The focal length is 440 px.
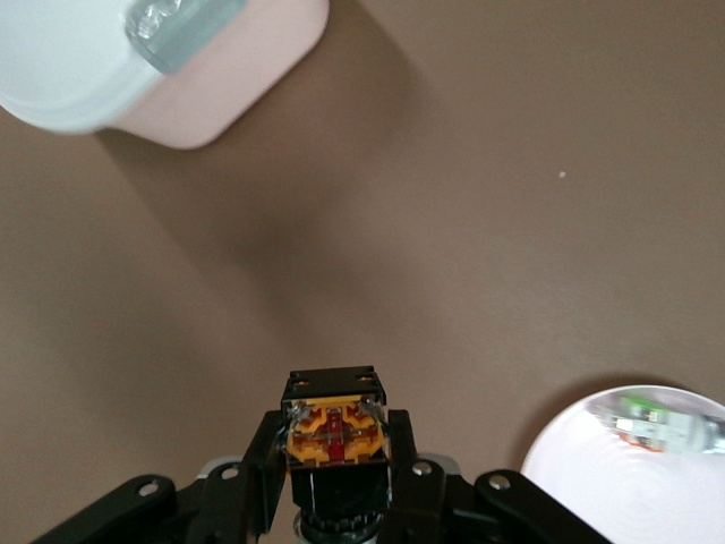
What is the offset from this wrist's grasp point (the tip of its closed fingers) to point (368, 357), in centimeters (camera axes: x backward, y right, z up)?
(-20.5, 1.4, -1.1)

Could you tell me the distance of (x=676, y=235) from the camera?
1.094ft

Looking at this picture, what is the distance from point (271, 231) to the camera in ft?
1.260

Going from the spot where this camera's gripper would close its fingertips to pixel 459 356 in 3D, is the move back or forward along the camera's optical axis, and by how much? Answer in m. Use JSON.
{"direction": "forward", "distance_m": 0.194}

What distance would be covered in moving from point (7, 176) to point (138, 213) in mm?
149

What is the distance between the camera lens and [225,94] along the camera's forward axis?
1.109 ft

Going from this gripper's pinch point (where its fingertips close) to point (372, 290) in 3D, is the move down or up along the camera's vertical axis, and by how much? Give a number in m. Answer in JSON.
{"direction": "up", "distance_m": 0.046}

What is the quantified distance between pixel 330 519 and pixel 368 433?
0.100ft

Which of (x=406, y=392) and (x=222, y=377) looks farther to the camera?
(x=222, y=377)

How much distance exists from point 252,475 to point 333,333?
0.845 feet

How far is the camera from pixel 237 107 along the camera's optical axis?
0.365 meters

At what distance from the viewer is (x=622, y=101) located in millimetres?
341

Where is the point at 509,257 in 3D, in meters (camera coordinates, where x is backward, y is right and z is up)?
(-0.353, 0.116, 0.013)

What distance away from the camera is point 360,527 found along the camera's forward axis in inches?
5.63

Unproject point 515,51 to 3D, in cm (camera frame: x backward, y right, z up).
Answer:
(-35.5, 12.3, 18.1)

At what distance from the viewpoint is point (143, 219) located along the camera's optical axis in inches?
15.88

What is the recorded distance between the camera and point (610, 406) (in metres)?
0.322

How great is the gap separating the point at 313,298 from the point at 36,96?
0.747 feet

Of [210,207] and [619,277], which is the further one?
[210,207]

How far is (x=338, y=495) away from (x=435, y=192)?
0.270m

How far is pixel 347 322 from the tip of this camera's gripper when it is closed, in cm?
20.9

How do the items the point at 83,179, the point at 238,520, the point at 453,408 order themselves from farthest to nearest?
the point at 83,179 → the point at 453,408 → the point at 238,520

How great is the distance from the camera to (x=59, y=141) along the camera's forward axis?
1.374 feet

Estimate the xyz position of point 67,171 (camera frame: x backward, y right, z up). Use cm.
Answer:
(-41.7, -28.6, 9.8)

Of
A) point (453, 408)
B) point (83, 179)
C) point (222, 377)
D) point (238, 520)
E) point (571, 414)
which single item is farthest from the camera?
point (83, 179)

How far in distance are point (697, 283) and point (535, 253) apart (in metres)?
0.121

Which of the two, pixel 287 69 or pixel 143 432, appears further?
pixel 143 432
